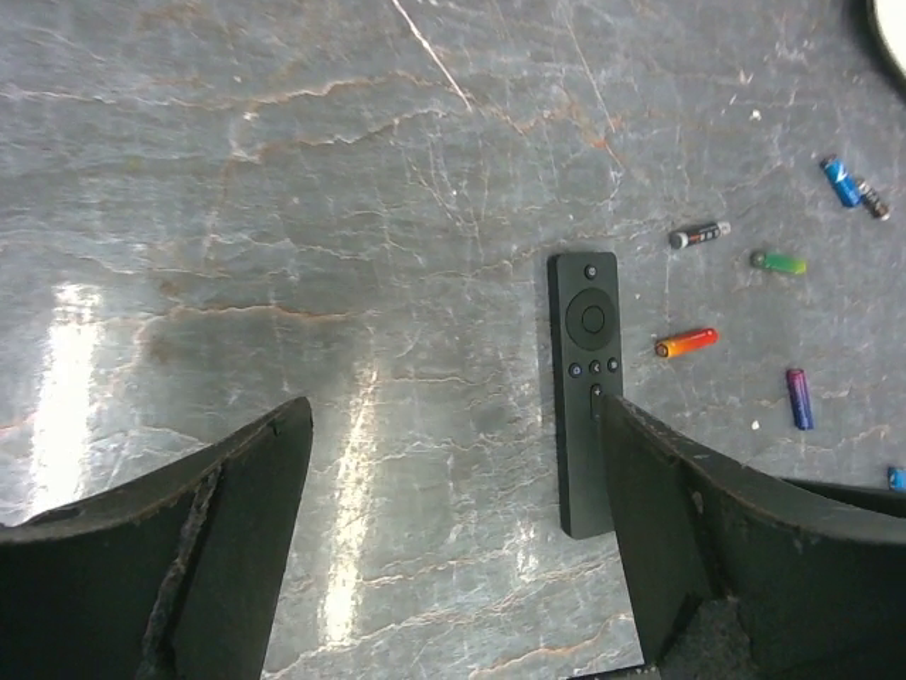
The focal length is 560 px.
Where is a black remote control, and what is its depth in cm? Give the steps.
Pixel: (583, 291)
Opposite edges: (581, 254), (596, 534)
Size in the image = sqrt((596 - 581)^2 + (534 - 254)^2) = 280 px
Real size ≈ 14.8 cm
Depth = focal length * real size / size in the image = 560 * 14.8 / 280 = 29.6 cm
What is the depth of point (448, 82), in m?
0.259
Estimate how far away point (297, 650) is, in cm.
24.0
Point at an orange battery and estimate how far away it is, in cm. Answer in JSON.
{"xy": [668, 347], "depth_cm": 31.7}
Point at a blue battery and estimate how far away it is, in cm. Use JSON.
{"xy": [844, 184], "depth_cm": 38.9}
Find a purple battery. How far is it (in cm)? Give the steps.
Pixel: (800, 403)
Opposite edges: (794, 368), (805, 429)
Size in the image = sqrt((805 - 794)^2 + (429 - 368)^2) = 62 px
Real size ≈ 4.4 cm
Depth = focal length * real size / size in the image = 560 * 4.4 / 62 = 39.7 cm
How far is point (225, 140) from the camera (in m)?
0.218
